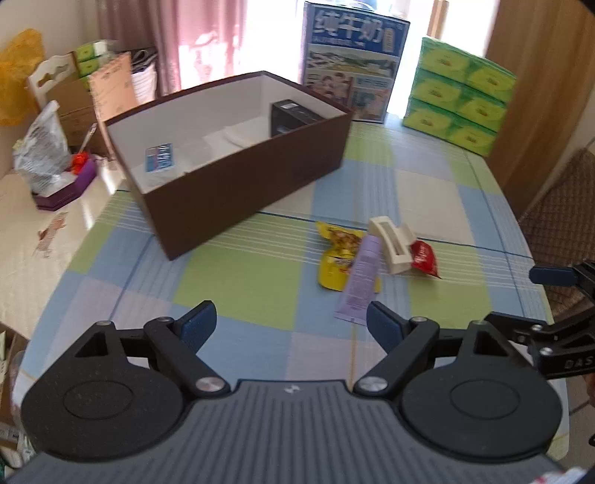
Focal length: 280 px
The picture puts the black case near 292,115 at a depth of 18.0 inches.
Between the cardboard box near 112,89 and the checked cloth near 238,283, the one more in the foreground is the checked cloth.
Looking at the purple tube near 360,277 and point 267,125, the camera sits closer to the purple tube near 360,277.
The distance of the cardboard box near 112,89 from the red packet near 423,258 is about 51.6 inches.
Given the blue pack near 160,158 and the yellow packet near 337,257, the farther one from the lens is the blue pack.
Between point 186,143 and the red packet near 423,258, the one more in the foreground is the red packet near 423,258.
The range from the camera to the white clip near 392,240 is 14.8 inches.
